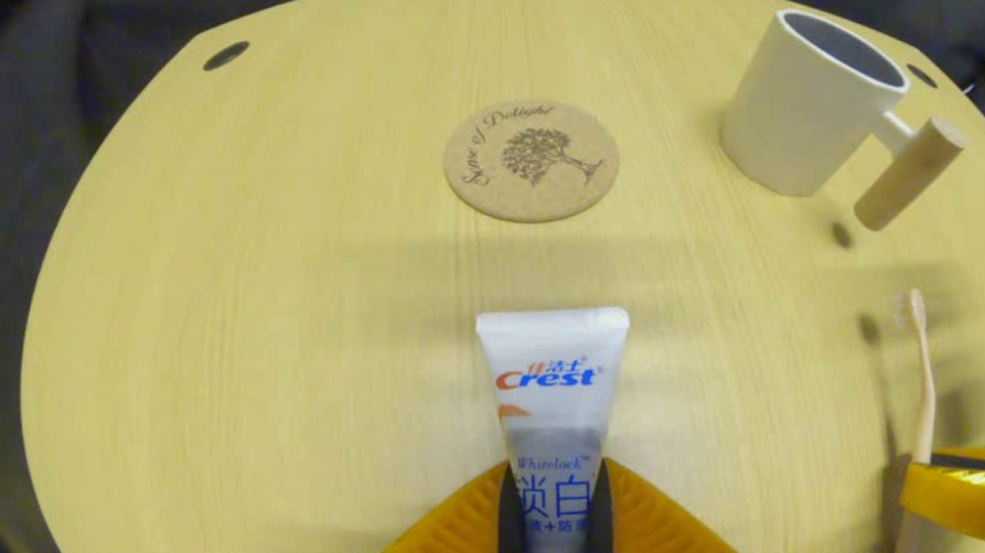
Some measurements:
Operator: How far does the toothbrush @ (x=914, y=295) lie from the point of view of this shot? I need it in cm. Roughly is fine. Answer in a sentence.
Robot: Seen from the camera, the toothbrush @ (x=914, y=295) lies at a depth of 17 centimetres.
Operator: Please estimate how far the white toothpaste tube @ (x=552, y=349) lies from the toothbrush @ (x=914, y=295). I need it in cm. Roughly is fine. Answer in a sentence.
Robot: The vector from the white toothpaste tube @ (x=552, y=349) to the toothbrush @ (x=914, y=295) has a length of 20 centimetres.
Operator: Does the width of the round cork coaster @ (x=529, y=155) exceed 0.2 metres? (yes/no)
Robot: No
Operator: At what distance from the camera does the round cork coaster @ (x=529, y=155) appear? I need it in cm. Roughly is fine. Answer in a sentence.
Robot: The range from the camera to the round cork coaster @ (x=529, y=155) is 24 centimetres.
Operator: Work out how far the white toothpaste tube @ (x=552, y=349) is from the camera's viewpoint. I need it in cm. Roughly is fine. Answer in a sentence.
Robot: The z-distance from the camera to the white toothpaste tube @ (x=552, y=349) is 12 centimetres.
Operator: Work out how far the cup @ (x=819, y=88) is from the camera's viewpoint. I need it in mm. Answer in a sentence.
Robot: From where the picture was taken, the cup @ (x=819, y=88) is about 164 millimetres away.
